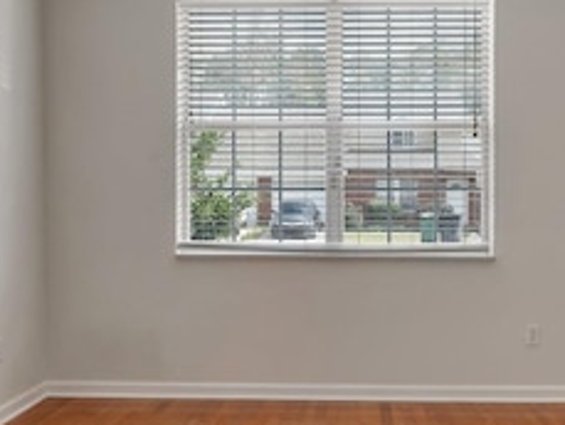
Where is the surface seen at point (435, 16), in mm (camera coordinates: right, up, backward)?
(849, 1074, -4524)

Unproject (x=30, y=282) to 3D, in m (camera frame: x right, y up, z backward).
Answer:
(-1.32, -0.38, -4.52)

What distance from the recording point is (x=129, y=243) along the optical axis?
466 cm

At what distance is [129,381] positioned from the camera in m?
4.64

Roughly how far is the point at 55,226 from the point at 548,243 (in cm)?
271

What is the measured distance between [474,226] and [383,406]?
3.64ft

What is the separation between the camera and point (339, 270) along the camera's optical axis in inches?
179

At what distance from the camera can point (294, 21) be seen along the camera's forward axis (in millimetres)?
4631

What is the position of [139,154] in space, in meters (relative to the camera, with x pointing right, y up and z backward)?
(-0.77, 0.31, -4.66)

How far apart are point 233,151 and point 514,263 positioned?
1.67 metres

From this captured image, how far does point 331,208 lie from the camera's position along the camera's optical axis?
15.1 ft

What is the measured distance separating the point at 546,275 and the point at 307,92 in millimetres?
1653

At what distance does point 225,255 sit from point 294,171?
602mm

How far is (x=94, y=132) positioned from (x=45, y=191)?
1.40 ft

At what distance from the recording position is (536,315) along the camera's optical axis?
437 cm

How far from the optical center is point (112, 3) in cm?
468

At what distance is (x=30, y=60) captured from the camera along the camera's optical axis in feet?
14.9

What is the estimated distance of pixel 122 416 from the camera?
13.8ft
